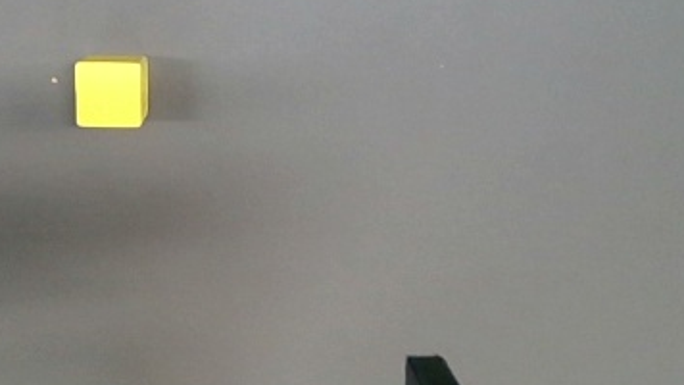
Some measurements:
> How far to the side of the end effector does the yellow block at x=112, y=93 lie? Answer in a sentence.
The side offset from the fingertips to the yellow block at x=112, y=93 works out to 7.8 cm to the left.
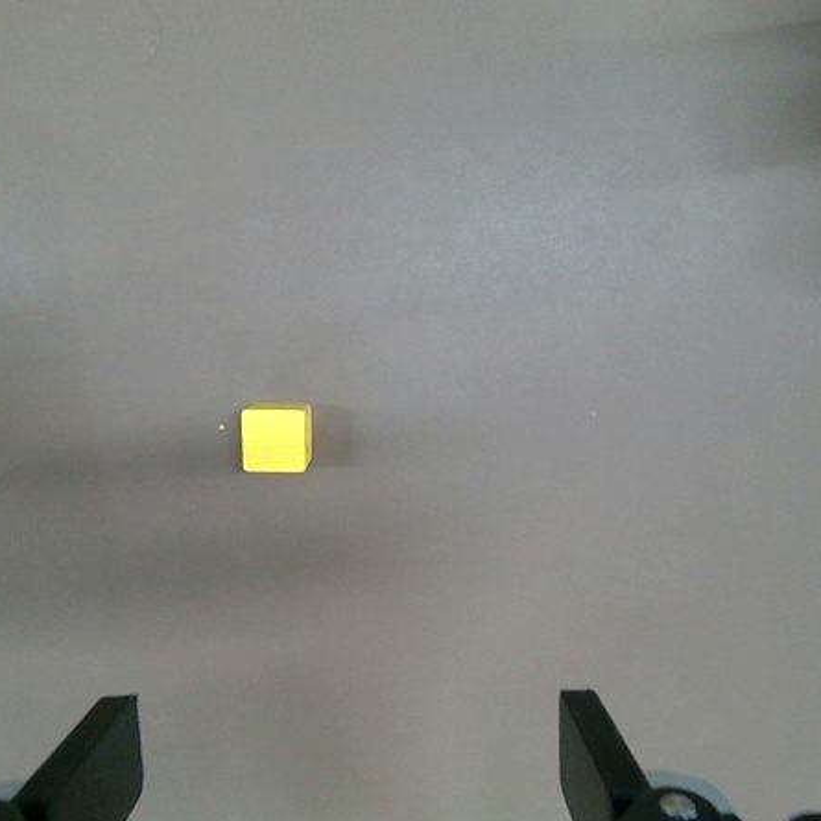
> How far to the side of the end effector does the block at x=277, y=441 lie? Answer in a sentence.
The side offset from the fingertips to the block at x=277, y=441 works out to 7.8 cm to the left.
